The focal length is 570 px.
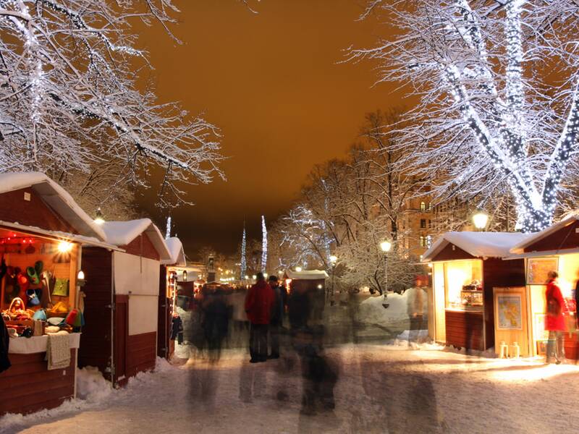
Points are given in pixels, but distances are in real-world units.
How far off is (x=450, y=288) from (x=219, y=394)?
9.90 m

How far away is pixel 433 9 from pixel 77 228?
43.5 feet

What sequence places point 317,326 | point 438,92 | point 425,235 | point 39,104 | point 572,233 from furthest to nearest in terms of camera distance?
1. point 425,235
2. point 317,326
3. point 438,92
4. point 572,233
5. point 39,104

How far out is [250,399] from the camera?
367 inches

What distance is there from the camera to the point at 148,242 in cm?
1337

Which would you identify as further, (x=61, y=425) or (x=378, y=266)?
(x=378, y=266)

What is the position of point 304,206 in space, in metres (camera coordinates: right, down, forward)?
(1.21, -0.85, 46.22)

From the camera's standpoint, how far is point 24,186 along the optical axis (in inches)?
324

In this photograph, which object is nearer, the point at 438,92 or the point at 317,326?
the point at 438,92

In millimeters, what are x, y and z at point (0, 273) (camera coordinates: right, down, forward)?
(-5196, 1021, 10195)

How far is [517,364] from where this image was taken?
13367 millimetres

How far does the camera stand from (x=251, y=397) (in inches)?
375

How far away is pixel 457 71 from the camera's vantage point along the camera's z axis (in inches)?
732

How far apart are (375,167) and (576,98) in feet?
75.0

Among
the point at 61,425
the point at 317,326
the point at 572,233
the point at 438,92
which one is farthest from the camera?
the point at 317,326

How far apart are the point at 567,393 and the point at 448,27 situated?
12556 millimetres

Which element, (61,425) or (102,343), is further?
(102,343)

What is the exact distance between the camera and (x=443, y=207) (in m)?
38.7

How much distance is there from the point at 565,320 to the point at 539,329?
158 cm

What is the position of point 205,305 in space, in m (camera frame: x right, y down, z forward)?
(-5.08, 5.39, 34.50)

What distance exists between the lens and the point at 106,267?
10922 millimetres

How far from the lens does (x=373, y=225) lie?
38.4 meters

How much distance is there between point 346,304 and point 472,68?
73.7 feet
